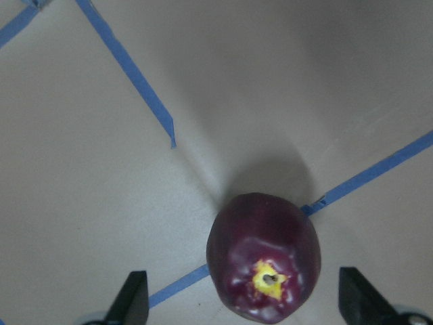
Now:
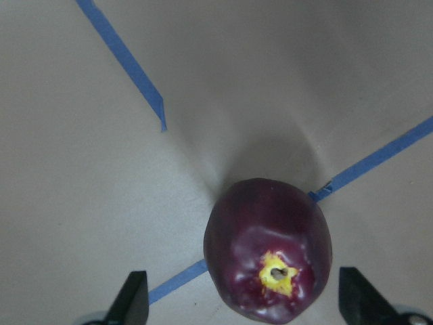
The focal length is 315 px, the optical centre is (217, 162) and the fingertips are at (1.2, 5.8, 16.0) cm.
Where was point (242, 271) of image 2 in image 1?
[238, 276]
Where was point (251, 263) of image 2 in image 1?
[245, 270]
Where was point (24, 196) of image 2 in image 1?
[47, 202]
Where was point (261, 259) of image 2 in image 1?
[254, 266]
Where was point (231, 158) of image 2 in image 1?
[233, 174]
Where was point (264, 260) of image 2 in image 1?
[256, 267]
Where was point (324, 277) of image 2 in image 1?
[311, 284]
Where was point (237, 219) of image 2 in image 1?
[235, 231]
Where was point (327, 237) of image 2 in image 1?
[315, 248]
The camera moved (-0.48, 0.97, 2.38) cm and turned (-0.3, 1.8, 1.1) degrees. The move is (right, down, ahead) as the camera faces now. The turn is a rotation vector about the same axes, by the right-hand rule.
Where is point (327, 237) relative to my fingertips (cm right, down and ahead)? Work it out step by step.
Same point in image 1: (315, 248)
Lens distortion: small
Corrected for the turn = (315, 248) rotated by (0.3, -1.8, -1.1) degrees = (306, 244)
Shift in x = 306 − 327 = -21 px
Pixels from centre = 306 − 217 = 89 px
Depth = (focal length × move right − pixels from centre × move ahead) ÷ shift = (315 × (-0.48) − 89 × 2.38) ÷ (-21) = (-151.2 − 211.82) ÷ (-21) = -363.02 ÷ (-21) = 17.3 cm
Right of the camera = (x − centre x) × depth ÷ focal length = (327 − 217) × 17.3 ÷ 315 = 6.0 cm
Down from the camera = (y − centre y) × depth ÷ focal length = (237 − 162) × 17.3 ÷ 315 = 4.1 cm
From the fingertips = (right, down, depth) − fingertips = (6.0, 4.1, 17.3) − (1.2, 5.8, 16.0) = (4.8, -1.7, 1.3) cm
Is that point where the fingertips would close? maybe
